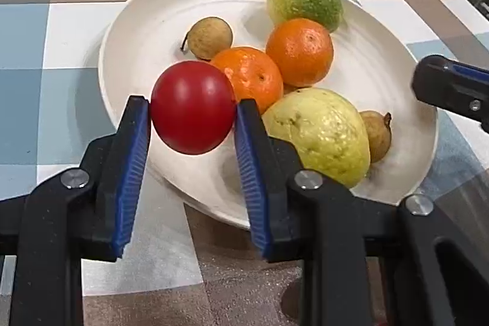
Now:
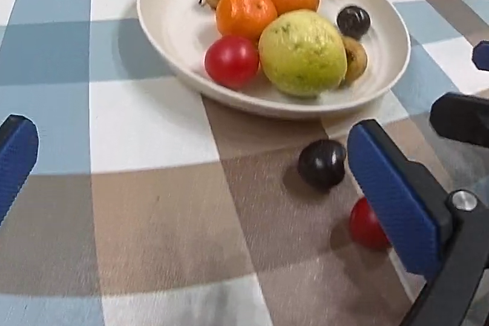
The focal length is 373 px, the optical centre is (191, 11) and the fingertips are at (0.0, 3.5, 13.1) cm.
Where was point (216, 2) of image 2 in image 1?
[204, 56]
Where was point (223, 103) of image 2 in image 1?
[208, 219]
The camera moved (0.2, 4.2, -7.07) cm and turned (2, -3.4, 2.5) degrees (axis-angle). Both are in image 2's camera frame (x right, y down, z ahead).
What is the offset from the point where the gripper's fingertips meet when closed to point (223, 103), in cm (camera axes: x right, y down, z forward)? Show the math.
In image 1: (208, 219)
Lens distortion: too large to triangulate
Depth ≈ 21.6 cm
Right of the camera = (x − centre x) × depth ÷ focal length = (223 − 191) × 21.6 ÷ 373 = 1.9 cm
Down from the camera = (y − centre y) × depth ÷ focal length = (103 − 11) × 21.6 ÷ 373 = 5.3 cm
Offset = (right, down, depth) − fingertips = (1.9, 5.3, 21.6) − (0.0, 3.5, 13.1) = (1.9, 1.8, 8.5) cm
If I closed now, would that point be between the fingertips? no
